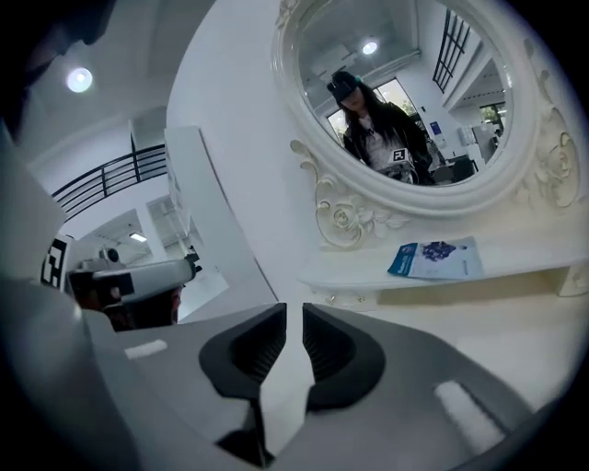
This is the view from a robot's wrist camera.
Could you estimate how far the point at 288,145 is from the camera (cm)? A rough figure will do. I'd say 39cm.
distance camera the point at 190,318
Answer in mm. It's roughly 609mm from the lens.
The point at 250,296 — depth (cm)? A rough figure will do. It's roughly 88cm from the lens.
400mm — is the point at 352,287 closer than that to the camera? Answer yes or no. yes
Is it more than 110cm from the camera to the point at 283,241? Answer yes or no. no
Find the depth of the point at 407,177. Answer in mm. The point at 407,177 sits about 215mm away.
